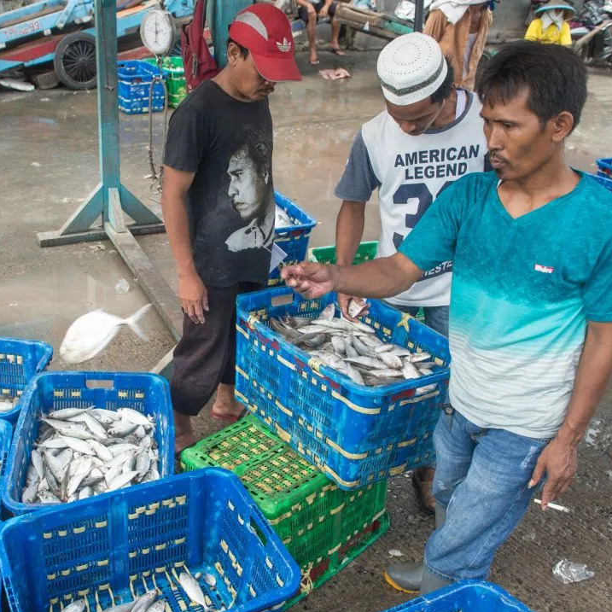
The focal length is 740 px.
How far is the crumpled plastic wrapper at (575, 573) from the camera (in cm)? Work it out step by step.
Opposite edges: (553, 567), (592, 577)
Real span: about 19.0 cm
Span in pixels = sqrt((592 - 553)^2 + (577 - 567)^2) = 40 px
Depth = focal length * real span / span in pixels = 740 * 19.0 / 40 = 351.5 cm
